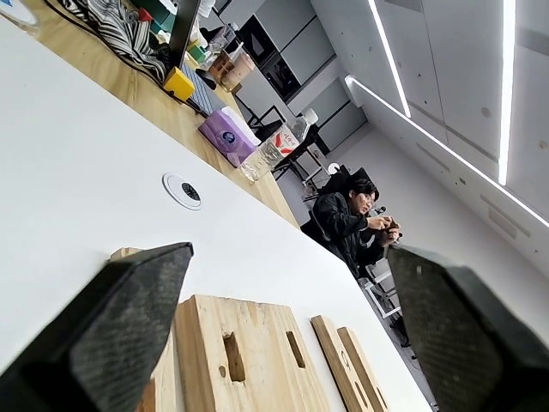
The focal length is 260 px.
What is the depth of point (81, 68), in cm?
36.4
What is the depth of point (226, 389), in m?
0.182
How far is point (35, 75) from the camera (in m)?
0.257
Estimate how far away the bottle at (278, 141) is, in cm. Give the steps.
True size ≈ 6.0 cm
Endpoints: (272, 135), (288, 153)
Size in the image = √((288 − 272)² + (153 − 135)²) = 24 px
Depth = focal length × true size ÷ size in the image = 260 × 6.0 ÷ 24 = 65.0 cm
